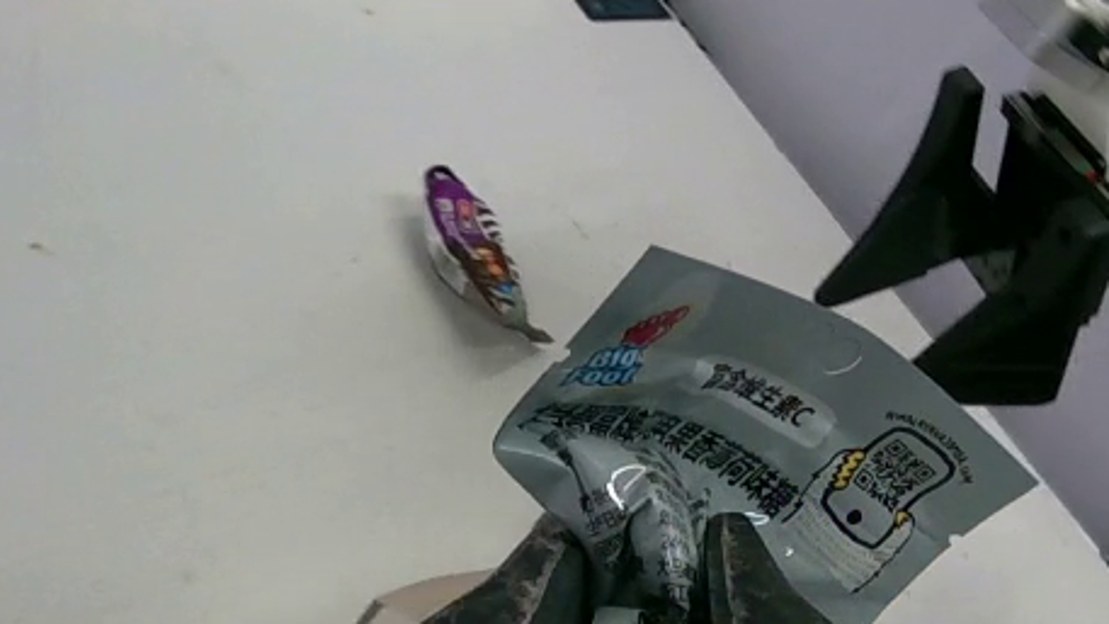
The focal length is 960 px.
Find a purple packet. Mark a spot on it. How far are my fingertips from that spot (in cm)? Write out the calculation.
Where the fingertips would meet: at (653, 531), depth ≈ 14.9 cm
Purple packet: at (467, 246), depth ≈ 54.8 cm
Forward = object depth - fingertip depth = 54.8 - 14.9 = 39.9 cm
Right of the fingertips ≈ -12.2 cm
Down from the fingertips ≈ -11.9 cm
Distance = √(forward² + right² + down²) = √(39.9² + (-12.2)² + (-11.9)²) = 43.4 cm
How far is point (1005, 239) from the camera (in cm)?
42.2
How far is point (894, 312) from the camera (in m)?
0.82
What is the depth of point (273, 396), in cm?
47.3
